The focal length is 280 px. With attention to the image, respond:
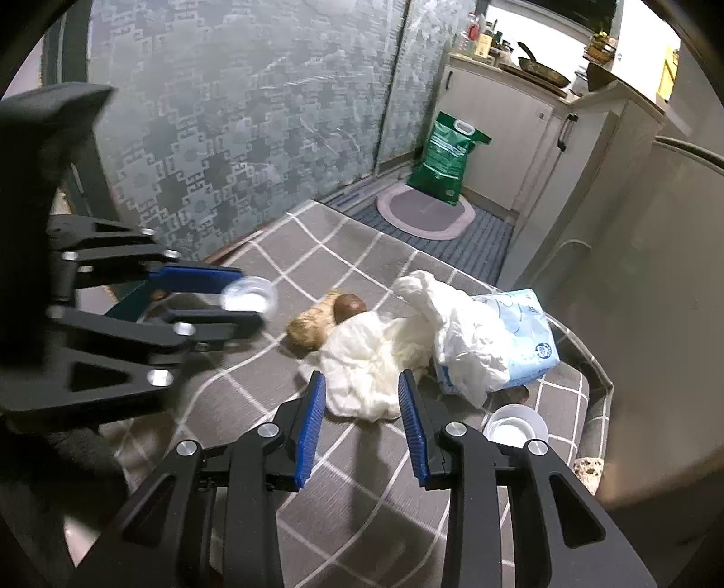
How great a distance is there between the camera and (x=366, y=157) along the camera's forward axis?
36.27 inches

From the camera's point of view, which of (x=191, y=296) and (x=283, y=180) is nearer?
(x=191, y=296)

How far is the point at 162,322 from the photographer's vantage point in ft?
0.323

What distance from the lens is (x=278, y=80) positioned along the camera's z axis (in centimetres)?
42.9

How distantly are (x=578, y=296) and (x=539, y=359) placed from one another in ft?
1.150

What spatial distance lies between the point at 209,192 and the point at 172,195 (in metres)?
0.091

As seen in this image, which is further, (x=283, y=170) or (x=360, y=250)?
(x=283, y=170)

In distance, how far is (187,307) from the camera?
147 millimetres

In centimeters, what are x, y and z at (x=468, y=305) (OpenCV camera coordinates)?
(5.8, 0.1, 14.3)

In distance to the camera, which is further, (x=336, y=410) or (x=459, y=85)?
(x=459, y=85)

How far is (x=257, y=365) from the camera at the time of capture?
5.57 inches

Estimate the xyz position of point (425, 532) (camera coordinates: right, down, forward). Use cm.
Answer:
(2.9, 10.4, 9.3)

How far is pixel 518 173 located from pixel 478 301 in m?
1.273

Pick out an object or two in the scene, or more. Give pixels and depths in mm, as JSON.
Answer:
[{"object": "white plastic bag", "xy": [457, 335], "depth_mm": 130}, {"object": "crumpled tissue", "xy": [369, 362], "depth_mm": 144}, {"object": "pale blue tissue pack", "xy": [525, 335], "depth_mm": 145}]

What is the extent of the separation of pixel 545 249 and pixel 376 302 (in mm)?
429

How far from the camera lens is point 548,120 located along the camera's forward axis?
793 millimetres

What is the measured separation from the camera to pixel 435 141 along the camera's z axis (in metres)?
1.100

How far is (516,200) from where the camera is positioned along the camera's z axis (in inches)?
44.97
